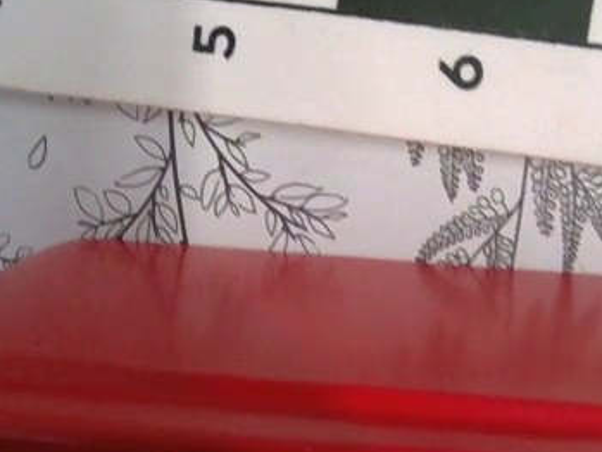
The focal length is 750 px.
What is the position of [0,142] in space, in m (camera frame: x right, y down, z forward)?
(-0.049, -0.014, 0.124)

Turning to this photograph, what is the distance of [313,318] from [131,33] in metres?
0.056

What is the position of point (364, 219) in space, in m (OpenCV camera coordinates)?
(0.010, -0.001, 0.119)

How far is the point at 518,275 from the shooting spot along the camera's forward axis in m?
0.112

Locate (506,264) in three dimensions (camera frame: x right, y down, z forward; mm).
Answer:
(33, 6, 117)

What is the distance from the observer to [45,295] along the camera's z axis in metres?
0.095

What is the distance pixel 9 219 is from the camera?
127mm

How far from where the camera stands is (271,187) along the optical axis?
120 mm

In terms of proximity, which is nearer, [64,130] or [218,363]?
[218,363]

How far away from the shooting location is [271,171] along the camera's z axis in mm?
119

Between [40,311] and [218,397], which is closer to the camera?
[218,397]

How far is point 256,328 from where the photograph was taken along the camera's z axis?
83mm

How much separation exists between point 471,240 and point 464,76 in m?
0.026

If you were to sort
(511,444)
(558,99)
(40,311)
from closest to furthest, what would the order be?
(511,444) → (40,311) → (558,99)

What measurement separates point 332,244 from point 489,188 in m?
0.026

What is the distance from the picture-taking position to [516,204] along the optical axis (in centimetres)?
11.5

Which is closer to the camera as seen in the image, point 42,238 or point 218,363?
point 218,363

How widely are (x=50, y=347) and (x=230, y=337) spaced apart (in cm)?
1.8

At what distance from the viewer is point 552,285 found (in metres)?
0.108

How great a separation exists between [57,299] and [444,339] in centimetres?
4.7

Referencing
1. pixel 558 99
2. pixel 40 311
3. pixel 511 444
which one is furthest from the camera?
pixel 558 99

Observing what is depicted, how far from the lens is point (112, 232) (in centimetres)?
12.5
